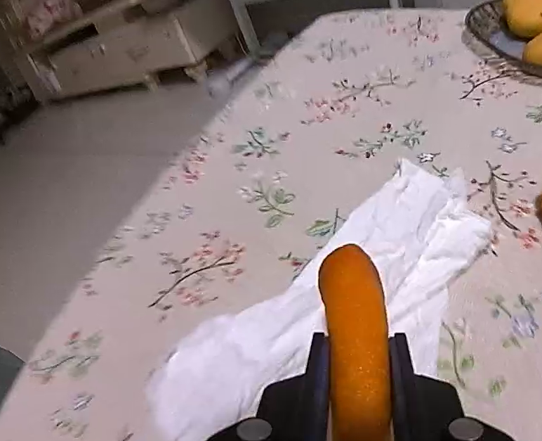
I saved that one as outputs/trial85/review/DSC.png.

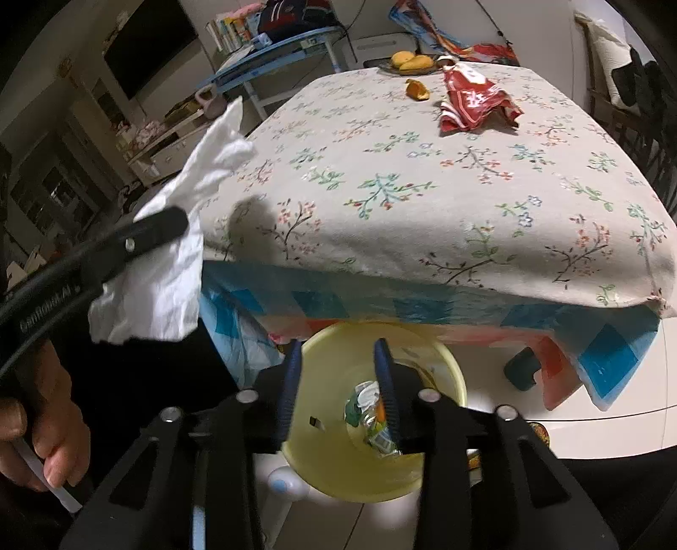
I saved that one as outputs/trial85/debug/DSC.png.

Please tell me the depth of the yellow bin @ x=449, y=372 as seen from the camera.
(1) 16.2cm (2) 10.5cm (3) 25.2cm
(3)
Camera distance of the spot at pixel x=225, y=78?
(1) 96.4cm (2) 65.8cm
(1)
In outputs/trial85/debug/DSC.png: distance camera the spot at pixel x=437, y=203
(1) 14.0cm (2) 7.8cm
(1)
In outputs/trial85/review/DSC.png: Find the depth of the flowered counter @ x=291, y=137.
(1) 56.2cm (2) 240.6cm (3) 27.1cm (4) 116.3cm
(3)
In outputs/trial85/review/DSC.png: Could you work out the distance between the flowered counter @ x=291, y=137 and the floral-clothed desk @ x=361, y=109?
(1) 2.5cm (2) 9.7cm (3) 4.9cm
(3)
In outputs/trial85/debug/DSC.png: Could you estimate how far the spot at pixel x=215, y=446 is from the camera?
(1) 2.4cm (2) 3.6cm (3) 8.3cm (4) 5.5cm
(4)
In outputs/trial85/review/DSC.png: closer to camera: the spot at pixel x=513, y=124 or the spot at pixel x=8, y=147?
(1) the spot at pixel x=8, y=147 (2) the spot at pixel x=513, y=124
(2)
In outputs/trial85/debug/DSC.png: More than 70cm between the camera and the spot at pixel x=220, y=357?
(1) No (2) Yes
(1)
